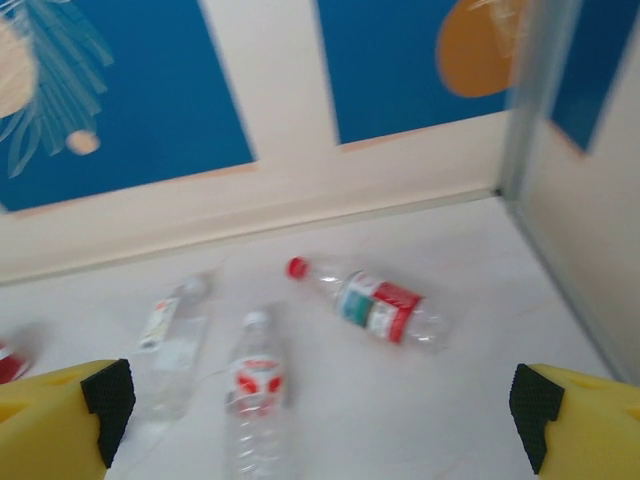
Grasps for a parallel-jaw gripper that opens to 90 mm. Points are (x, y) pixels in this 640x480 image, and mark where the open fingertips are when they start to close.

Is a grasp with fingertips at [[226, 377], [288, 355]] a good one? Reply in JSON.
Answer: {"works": true}

